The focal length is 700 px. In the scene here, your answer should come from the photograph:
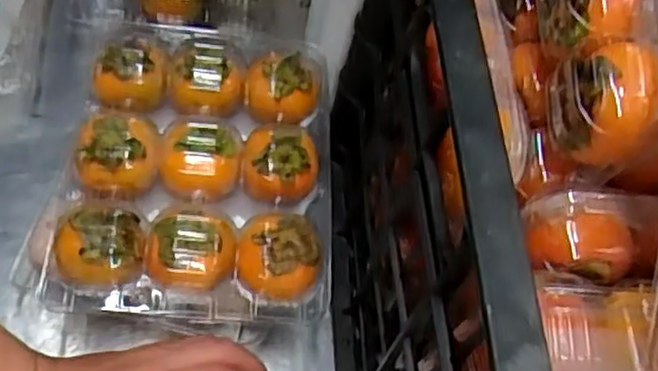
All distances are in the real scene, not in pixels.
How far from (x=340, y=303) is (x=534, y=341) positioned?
31.3cm

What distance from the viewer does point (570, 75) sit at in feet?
1.050

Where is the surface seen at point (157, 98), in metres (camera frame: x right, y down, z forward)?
(-0.122, -0.062, 0.494)

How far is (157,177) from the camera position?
46.4 cm

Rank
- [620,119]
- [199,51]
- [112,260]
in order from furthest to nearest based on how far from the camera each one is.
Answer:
[199,51] > [112,260] > [620,119]

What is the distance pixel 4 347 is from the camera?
39.8 centimetres

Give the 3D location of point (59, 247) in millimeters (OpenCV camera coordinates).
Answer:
(-161, 37, 413)

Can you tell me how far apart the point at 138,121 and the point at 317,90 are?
13.1cm

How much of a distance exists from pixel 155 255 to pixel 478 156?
0.771ft

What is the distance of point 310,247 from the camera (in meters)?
0.434

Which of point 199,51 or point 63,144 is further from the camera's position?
point 63,144

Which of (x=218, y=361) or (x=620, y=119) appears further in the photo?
(x=218, y=361)

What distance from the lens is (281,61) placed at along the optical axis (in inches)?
20.06

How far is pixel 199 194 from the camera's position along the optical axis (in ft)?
1.492

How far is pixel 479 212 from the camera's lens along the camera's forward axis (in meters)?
0.237

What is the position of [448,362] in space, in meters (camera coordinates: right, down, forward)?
(0.051, 0.075, 0.297)

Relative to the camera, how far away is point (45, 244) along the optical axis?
451 mm

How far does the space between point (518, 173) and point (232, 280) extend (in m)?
0.193

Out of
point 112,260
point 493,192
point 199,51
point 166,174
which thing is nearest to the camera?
point 493,192

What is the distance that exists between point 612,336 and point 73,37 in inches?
19.02

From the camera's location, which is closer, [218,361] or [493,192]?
[493,192]

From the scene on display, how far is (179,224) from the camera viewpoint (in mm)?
417

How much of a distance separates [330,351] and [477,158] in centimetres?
28.4
